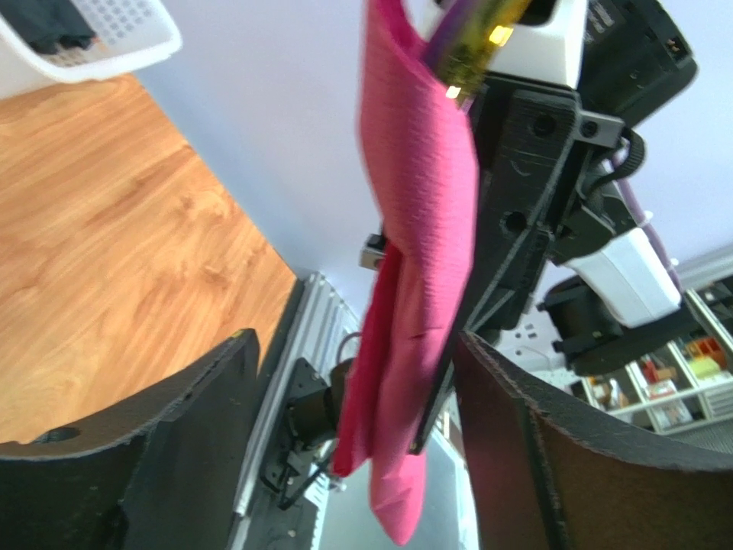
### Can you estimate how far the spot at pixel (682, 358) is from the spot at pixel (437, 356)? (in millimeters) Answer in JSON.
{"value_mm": 4695}

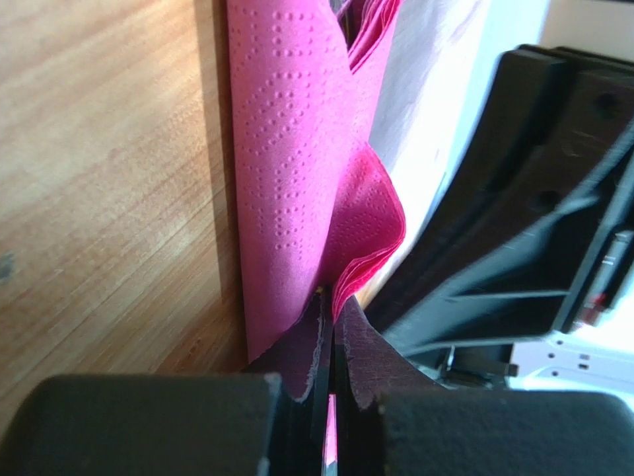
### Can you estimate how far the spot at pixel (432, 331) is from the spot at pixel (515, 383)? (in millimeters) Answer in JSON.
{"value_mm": 335}

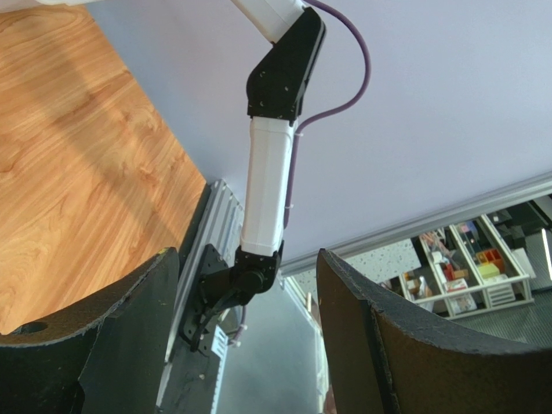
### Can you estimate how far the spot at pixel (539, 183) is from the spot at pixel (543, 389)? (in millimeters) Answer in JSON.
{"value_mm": 914}

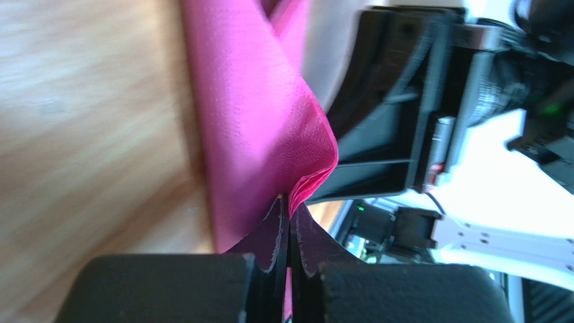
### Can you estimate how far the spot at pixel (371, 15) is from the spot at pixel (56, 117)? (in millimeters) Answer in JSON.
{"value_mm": 149}

